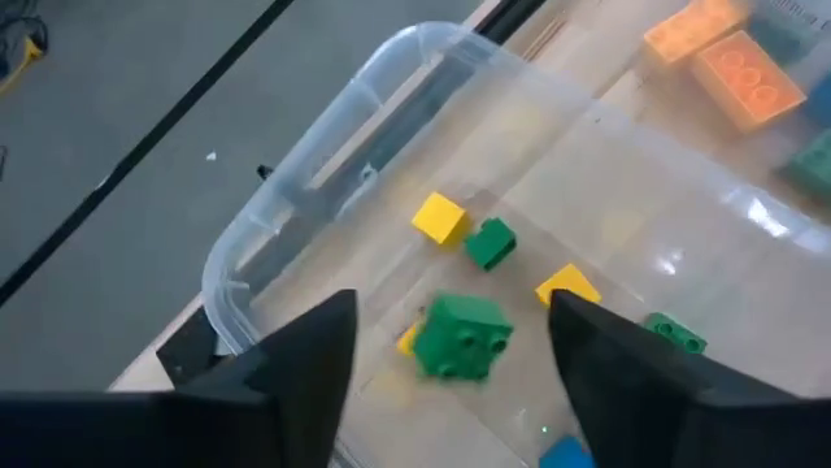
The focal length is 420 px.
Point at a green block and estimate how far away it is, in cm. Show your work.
Pixel: (488, 245)
Edges: (473, 259), (508, 227)
Apparent size = sqrt((508 - 473)**2 + (259 - 227)**2) = 47 px
Physical size ~ 3.3 cm
Distance from the camera = focal length * physical size / apparent size = 420 * 3.3 / 47 = 29.5 cm
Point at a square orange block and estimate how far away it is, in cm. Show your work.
Pixel: (757, 95)
Edges: (713, 44), (776, 116)
Apparent size = sqrt((776 - 713)**2 + (116 - 44)**2) = 96 px
Physical size ~ 6.6 cm
Distance from the camera = focal length * physical size / apparent size = 420 * 6.6 / 96 = 28.9 cm
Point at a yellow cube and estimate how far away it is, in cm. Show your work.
Pixel: (439, 220)
Edges: (431, 237), (455, 204)
Apparent size = sqrt((455 - 431)**2 + (237 - 204)**2) = 41 px
Physical size ~ 2.9 cm
Distance from the camera = focal length * physical size / apparent size = 420 * 2.9 / 41 = 29.7 cm
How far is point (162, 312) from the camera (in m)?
1.43
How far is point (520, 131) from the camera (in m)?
0.34
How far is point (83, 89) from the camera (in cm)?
183.3
